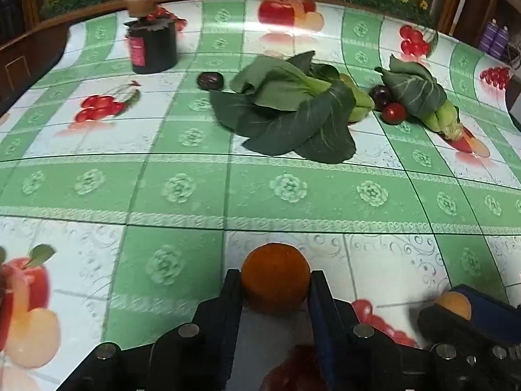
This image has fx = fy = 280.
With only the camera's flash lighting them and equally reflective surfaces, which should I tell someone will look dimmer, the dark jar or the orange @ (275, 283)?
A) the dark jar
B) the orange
A
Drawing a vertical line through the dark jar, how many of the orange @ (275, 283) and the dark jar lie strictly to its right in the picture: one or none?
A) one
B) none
A
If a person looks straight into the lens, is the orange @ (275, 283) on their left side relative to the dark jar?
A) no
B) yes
B
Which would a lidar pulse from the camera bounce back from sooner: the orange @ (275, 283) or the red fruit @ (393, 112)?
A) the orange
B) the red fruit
A
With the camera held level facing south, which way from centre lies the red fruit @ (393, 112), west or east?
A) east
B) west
B
